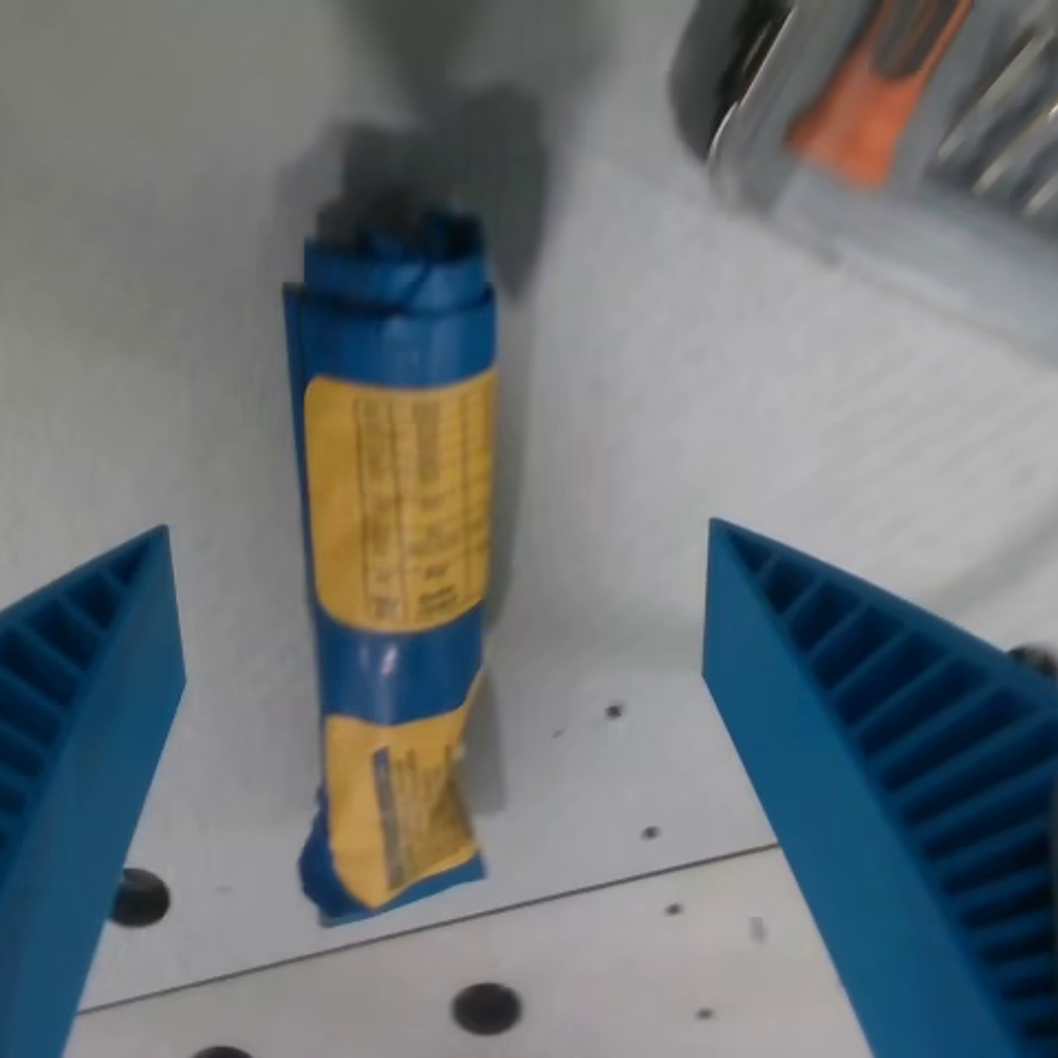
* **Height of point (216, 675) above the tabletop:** 0.0 cm.
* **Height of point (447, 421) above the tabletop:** 3.3 cm.
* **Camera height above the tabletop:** 24.6 cm.
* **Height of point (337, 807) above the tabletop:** 2.7 cm.
